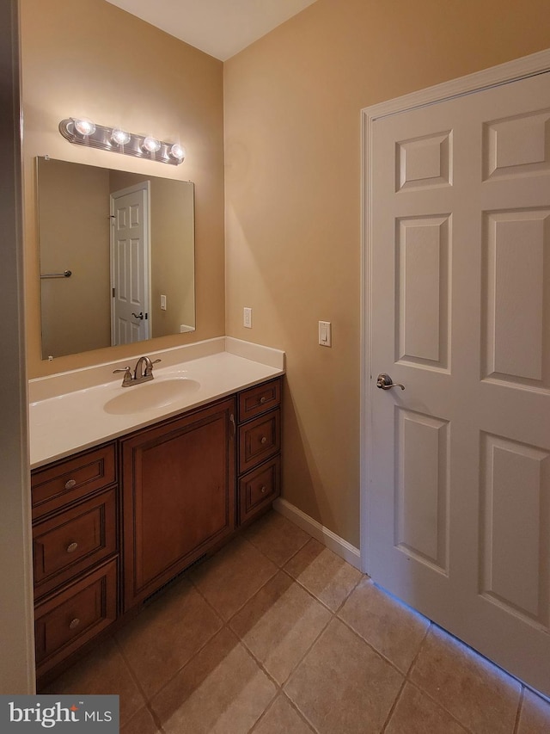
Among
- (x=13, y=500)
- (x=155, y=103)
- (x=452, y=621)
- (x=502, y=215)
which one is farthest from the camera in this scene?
(x=155, y=103)

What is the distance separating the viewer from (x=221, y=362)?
2.27 meters

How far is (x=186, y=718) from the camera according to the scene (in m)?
1.28

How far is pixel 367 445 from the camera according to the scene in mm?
1756

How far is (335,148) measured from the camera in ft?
5.66

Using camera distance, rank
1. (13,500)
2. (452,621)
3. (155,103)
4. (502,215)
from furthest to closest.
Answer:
(155,103) → (452,621) → (502,215) → (13,500)

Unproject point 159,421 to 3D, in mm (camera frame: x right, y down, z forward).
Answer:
(-454, 213, 1545)

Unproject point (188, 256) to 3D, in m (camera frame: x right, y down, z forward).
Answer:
(-0.48, -0.61, 2.19)

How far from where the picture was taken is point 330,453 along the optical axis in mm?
1962

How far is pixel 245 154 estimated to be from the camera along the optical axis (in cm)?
216

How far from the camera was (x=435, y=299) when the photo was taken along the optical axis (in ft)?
4.74

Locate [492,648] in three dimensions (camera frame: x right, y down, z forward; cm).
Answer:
(80, 103, 144)

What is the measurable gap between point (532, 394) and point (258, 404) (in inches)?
47.1

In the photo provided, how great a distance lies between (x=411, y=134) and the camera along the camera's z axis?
143cm

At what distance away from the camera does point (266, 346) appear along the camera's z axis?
2205 millimetres

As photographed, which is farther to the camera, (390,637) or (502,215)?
(390,637)

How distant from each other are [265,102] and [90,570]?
223 cm

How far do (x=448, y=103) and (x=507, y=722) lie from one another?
2.04 metres

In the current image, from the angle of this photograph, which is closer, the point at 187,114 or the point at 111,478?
the point at 111,478

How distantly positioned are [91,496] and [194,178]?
1694 millimetres

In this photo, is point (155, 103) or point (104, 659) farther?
point (155, 103)

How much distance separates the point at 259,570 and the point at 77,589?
839 millimetres

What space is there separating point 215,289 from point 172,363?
0.53 metres
